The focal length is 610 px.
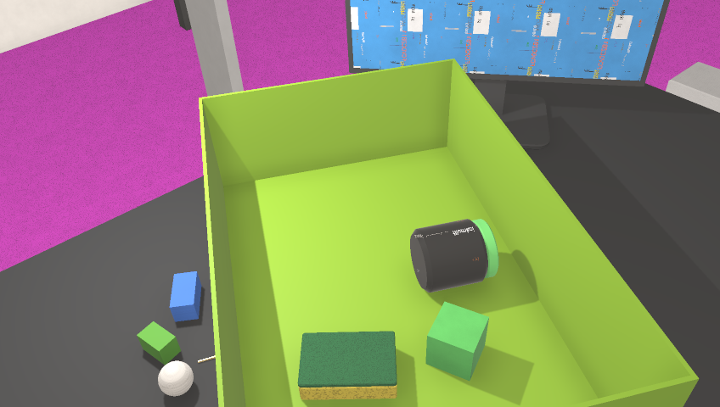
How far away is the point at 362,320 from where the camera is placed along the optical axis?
78.2 cm

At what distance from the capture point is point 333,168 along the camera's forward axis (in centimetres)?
102.9

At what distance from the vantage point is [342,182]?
998 millimetres

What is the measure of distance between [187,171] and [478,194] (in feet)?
6.221

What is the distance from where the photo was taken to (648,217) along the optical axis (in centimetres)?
91.0

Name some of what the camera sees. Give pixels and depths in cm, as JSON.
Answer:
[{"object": "cube", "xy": [456, 340], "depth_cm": 68.6}, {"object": "ball", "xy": [175, 378], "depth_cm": 69.0}, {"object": "sponge", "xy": [347, 365], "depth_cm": 69.3}, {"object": "monitor", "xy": [511, 46], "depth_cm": 101.7}]

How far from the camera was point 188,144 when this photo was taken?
108.37 inches

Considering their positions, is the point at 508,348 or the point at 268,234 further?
the point at 268,234

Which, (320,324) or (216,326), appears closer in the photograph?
(216,326)

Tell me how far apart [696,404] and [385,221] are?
461mm

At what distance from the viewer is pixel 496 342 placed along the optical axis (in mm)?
749

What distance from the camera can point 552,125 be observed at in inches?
43.41

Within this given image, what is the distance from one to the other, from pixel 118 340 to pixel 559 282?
1.834ft

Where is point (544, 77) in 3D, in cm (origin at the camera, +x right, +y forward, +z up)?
(31.9, 104.5, 21.8)

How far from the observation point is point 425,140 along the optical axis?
1043mm

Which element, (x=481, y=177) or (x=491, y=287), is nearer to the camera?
(x=491, y=287)

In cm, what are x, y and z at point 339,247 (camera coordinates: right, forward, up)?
(-3.0, 88.5, -6.4)

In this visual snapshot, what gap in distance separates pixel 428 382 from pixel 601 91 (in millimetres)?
750
